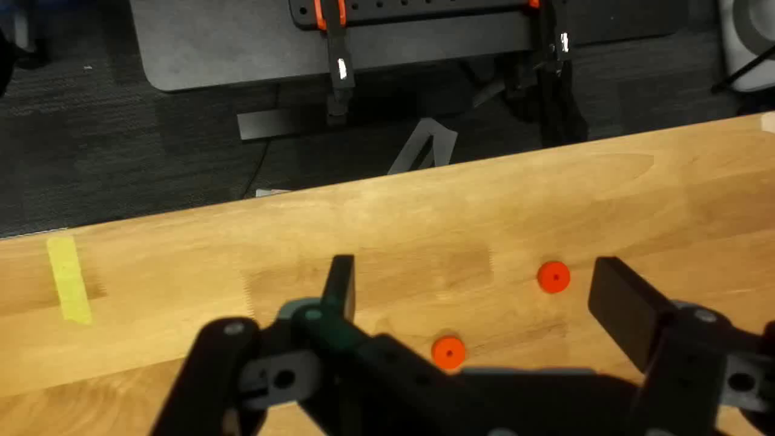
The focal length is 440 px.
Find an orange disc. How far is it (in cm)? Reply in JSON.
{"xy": [553, 271], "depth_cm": 50.7}
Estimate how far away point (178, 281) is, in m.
0.46
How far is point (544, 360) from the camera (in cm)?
52.1
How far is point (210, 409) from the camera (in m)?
0.08
